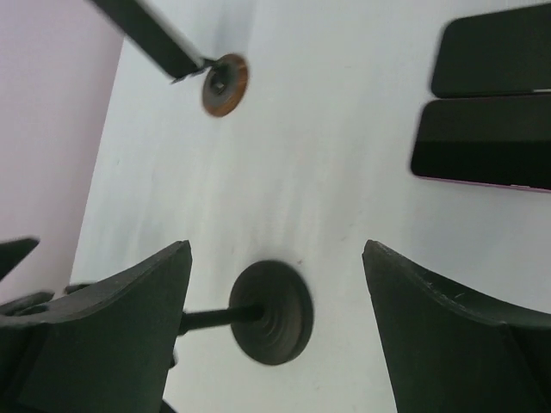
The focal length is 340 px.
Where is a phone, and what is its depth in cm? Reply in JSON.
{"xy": [491, 141], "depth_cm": 26.0}
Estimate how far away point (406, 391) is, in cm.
10.1
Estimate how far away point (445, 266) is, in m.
0.273
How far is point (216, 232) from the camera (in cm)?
45.5
